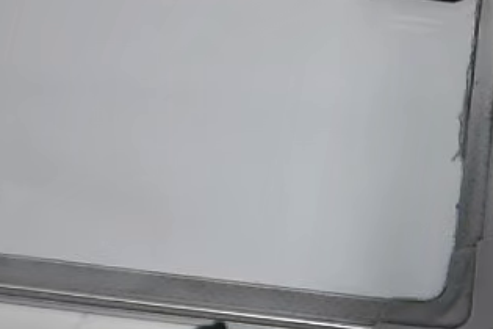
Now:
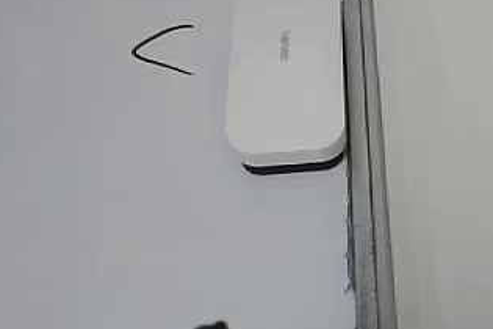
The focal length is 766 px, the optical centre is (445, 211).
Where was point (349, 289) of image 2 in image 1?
[458, 156]
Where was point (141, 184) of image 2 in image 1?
out of view
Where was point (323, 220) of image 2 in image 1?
[440, 66]
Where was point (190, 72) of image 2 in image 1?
out of view
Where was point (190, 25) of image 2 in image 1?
out of view
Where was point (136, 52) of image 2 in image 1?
out of view
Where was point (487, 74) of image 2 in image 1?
out of view
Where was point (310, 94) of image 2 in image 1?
out of view
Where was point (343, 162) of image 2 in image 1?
out of view
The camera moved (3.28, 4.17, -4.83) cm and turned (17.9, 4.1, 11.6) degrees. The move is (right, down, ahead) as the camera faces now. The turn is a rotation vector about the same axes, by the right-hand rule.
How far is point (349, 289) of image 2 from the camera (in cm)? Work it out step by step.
In image 1: (458, 156)
Lens distortion: small
With the camera's turn undone = (458, 156) rotated by (-17.9, -4.1, -11.6) degrees = (416, 402)
Shift in y = 402 − 289 = 113 px
Pixels from centre = 402 − 211 = 191 px
Depth = (focal length × move down − pixels from centre × move ahead) / shift = (766 × 4.17 − 191 × (-4.83)) / 113 = (3194.22 − (-922.53)) / 113 = 4116.75 / 113 = 36.4 cm
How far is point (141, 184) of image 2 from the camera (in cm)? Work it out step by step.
In image 1: out of view, so can't triangulate
Depth by eye ≈ 40.2 cm
